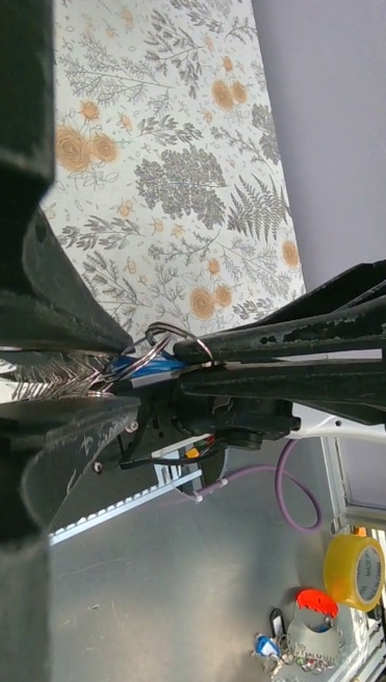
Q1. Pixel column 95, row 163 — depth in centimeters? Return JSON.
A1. {"answer_cm": 48.1}

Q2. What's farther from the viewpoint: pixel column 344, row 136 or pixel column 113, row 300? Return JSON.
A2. {"answer": "pixel column 344, row 136"}

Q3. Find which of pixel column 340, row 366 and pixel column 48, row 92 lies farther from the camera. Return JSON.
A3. {"answer": "pixel column 340, row 366"}

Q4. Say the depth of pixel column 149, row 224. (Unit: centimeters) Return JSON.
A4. {"answer_cm": 51.9}

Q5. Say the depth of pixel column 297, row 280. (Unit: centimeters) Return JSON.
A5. {"answer_cm": 70.3}

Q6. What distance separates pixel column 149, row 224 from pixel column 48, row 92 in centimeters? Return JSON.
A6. {"answer_cm": 49.8}

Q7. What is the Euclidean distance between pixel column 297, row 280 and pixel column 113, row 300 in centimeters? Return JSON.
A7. {"answer_cm": 33.9}

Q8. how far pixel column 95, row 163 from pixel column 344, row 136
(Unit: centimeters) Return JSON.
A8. {"answer_cm": 38.6}

